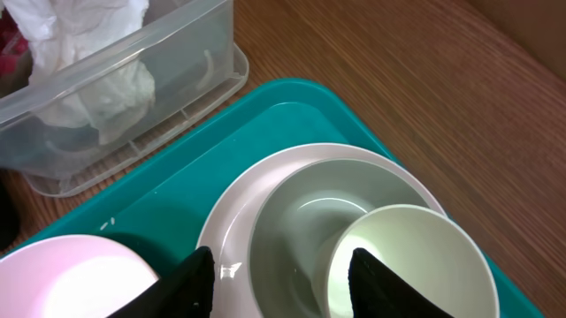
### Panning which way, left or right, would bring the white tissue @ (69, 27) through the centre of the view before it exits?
left

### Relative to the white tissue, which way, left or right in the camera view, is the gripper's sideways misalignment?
right

